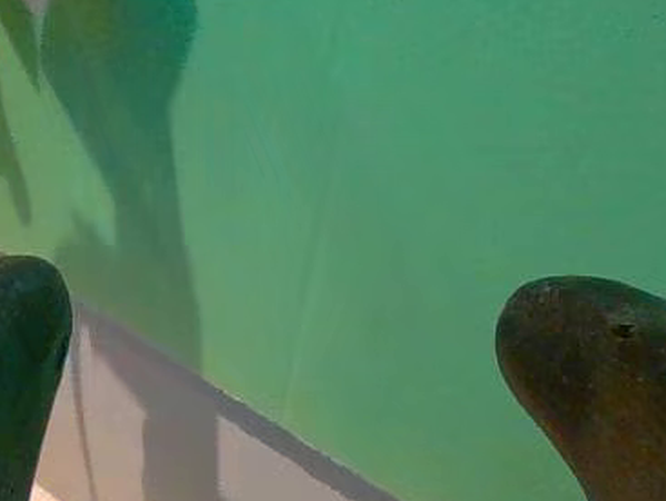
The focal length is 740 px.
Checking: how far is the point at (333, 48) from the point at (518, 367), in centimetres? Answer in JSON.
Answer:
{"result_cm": 15.3}
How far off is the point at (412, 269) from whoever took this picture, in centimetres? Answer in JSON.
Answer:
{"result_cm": 26.3}
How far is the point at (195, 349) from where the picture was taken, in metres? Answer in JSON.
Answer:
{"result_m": 0.373}
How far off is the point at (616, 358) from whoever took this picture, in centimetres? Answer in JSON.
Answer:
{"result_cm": 8.4}
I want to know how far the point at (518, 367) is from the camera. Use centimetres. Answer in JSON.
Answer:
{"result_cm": 10.3}
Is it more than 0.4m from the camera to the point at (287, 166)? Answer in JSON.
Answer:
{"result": false}
